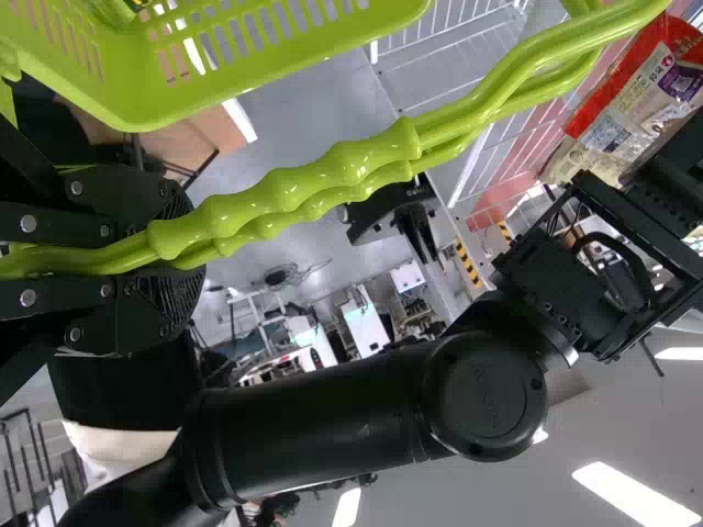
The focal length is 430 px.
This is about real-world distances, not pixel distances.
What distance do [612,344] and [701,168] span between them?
0.114 metres

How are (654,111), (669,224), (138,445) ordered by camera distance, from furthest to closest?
(138,445), (654,111), (669,224)

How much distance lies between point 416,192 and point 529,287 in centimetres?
236.8

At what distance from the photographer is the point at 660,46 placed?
0.341m

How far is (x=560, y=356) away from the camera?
0.903 ft

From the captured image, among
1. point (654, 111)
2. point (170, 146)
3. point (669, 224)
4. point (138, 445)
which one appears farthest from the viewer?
point (170, 146)

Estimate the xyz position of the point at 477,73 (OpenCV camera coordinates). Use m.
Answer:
(0.201, -0.297, 0.683)

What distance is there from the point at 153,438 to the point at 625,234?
3.198ft

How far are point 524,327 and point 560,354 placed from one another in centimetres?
2.8

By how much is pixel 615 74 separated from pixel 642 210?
21.0cm

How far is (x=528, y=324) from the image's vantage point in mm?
278

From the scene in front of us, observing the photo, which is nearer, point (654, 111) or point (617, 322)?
point (617, 322)

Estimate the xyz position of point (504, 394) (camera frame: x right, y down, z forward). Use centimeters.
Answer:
(8.8, 7.8, 24.7)

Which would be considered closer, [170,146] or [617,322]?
[617,322]

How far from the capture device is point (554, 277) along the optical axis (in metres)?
0.281

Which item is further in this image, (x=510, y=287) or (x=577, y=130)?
(x=577, y=130)

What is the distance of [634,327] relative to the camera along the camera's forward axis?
0.274m

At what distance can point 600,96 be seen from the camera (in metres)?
0.433

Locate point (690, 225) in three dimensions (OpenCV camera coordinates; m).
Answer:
(0.202, -0.020, 0.254)

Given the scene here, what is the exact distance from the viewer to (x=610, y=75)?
41.2 cm

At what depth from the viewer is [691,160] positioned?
240mm

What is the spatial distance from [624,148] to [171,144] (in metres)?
1.395

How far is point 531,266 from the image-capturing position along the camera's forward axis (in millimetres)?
284
